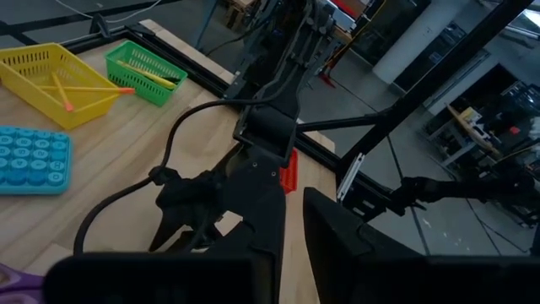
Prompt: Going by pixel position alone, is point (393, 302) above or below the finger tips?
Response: below

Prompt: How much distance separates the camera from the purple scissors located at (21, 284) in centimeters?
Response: roughly 29.5 cm

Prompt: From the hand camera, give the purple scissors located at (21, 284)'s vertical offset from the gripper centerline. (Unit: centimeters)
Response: 17.8 cm down

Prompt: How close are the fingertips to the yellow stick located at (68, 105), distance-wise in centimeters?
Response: roughly 44.5 cm

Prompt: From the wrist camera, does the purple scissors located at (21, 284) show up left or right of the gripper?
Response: left

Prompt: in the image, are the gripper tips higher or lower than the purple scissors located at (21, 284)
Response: higher

